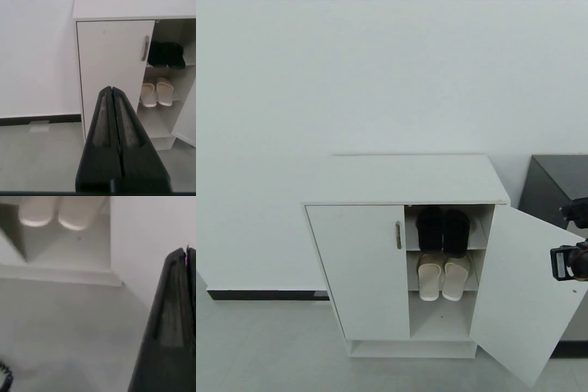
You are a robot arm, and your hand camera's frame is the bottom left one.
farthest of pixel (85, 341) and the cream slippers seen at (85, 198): pixel (85, 341)
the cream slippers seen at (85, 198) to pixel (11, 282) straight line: 20.1 inches
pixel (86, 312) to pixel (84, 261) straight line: 8.4 inches
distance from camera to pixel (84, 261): 38.9 inches
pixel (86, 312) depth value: 43.4 inches
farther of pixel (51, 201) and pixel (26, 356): pixel (26, 356)
